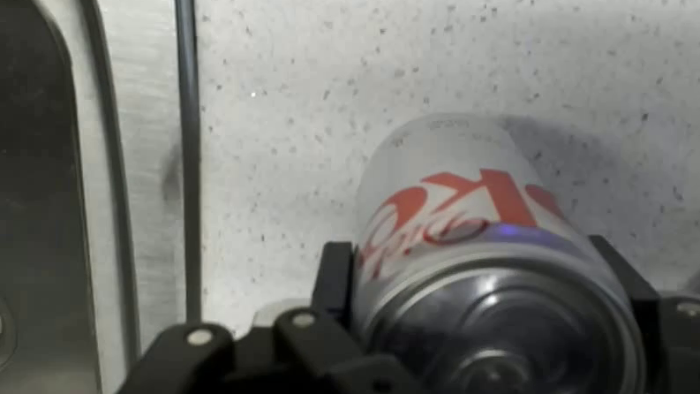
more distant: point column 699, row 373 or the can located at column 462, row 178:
The can located at column 462, row 178.
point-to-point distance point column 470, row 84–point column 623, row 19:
5.6 cm.
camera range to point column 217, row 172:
26.4 cm.
